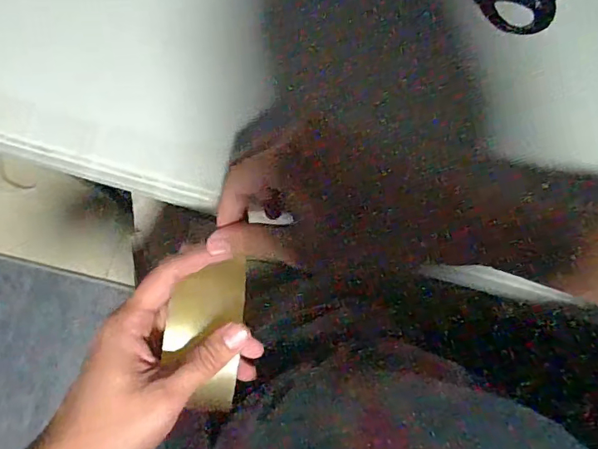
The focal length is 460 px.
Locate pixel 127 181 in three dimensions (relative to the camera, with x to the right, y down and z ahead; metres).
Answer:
(-0.126, -0.031, 0.329)

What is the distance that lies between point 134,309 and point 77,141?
0.14 meters

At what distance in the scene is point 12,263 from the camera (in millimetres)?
988

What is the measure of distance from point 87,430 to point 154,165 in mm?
175

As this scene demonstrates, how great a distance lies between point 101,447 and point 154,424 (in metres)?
0.03

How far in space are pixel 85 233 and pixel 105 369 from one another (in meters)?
0.85

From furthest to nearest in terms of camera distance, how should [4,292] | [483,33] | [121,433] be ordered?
[4,292] → [483,33] → [121,433]

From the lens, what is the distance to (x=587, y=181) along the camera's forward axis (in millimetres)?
374

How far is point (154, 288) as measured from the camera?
10.95 inches

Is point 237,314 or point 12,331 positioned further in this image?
point 12,331

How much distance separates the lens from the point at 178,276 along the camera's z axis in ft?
0.93

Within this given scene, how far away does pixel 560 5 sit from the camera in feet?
1.94

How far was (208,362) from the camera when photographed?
27.5 cm

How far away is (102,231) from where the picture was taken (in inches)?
40.31

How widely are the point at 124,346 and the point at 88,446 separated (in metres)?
0.05

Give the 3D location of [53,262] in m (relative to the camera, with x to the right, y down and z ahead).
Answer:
(-0.552, 0.084, 1.009)

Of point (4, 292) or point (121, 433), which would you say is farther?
point (4, 292)

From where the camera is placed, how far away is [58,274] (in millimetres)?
986

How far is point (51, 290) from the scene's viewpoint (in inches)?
39.12

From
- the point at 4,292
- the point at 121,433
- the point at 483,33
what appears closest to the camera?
the point at 121,433

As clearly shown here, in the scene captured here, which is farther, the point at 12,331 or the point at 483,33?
the point at 12,331

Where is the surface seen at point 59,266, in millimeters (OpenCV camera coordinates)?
(-536, 93, 1007)

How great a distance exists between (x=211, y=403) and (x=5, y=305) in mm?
920
